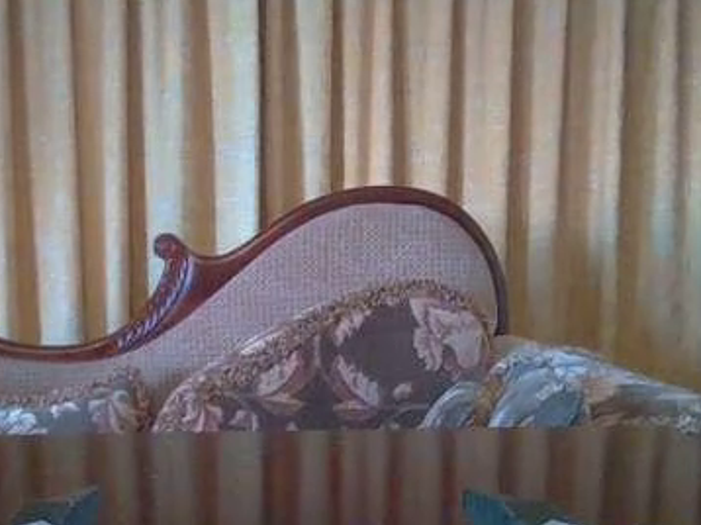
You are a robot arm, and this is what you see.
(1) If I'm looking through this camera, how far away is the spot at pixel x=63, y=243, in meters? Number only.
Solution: 2.253
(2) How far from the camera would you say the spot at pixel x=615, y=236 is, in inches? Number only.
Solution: 101.0
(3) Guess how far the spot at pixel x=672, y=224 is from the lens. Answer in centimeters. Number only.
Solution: 261.9
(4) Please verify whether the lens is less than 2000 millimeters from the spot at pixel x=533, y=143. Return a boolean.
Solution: false
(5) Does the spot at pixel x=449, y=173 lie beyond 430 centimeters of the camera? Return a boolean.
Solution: false
